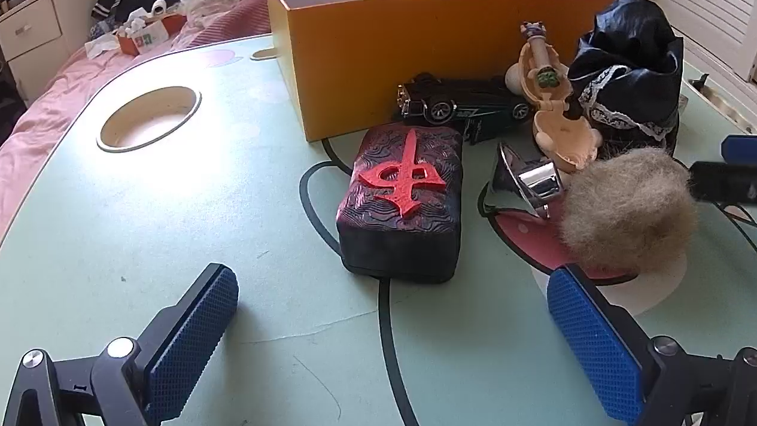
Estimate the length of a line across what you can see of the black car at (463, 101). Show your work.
True span ≈ 2.6 cm
Endpoints: (462, 133), (465, 79)
Span in the image = √((465 − 462)² + (133 − 79)²) = 54 px
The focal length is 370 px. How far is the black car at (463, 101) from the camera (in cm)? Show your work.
Distance from the camera = focal length × true span / span in the image = 370 × 2.6 / 54 = 17.8 cm
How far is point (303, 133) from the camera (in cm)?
18.7
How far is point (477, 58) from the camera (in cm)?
18.6
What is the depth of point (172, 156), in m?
0.174
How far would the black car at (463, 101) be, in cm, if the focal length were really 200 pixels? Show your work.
Distance from the camera = focal length × true span / span in the image = 200 × 2.6 / 54 = 9.6 cm
